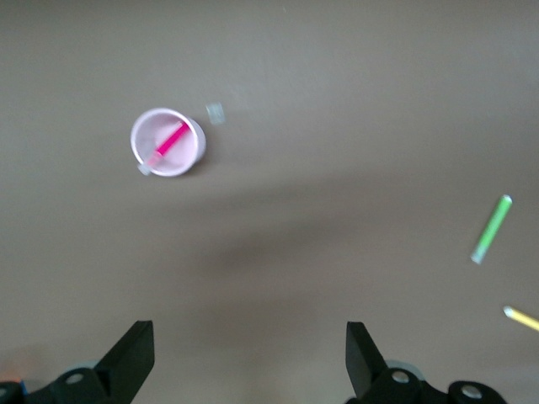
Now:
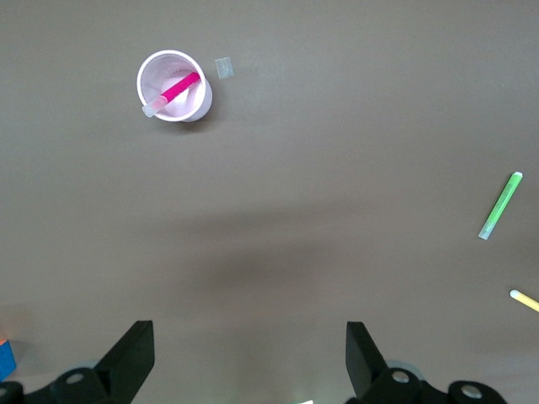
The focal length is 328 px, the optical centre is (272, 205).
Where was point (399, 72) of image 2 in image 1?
[387, 108]
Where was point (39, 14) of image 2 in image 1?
[34, 73]
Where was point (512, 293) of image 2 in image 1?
[505, 309]
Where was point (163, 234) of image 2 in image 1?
[166, 273]
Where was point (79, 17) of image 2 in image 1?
[72, 73]
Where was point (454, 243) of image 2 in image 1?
[447, 266]
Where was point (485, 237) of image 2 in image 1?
[477, 260]
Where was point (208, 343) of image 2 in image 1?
[214, 372]
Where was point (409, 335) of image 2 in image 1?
[408, 354]
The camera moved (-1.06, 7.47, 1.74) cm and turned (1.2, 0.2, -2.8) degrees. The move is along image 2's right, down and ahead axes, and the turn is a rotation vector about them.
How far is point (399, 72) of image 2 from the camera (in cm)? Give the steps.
In image 1: (387, 108)
Lens distortion: small
Without the rotation = (387, 108) rotated by (-1.2, -0.2, 2.8) degrees = (389, 121)
Shift in y = 121 - 72 = 49 px
Pixels from centre = 121 - 205 = -84 px
Depth = (focal length * move down - pixels from centre * move ahead) / shift = (328 * 7.47 - (-84) * 1.74) / 49 = (2450.16 - (-146.16)) / 49 = 2596.32 / 49 = 53.0 cm
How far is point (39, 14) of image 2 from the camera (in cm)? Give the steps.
In image 1: (34, 73)
Lens distortion: small
Without the rotation = (34, 73) rotated by (-1.2, -0.2, 2.8) degrees = (41, 69)
Shift in y = 69 - 14 = 55 px
Pixels from centre = 69 - 205 = -136 px
Depth = (focal length * move down - pixels from centre * move ahead) / shift = (328 * 7.47 - (-136) * 1.74) / 55 = (2450.16 - (-236.64)) / 55 = 2686.8 / 55 = 48.9 cm
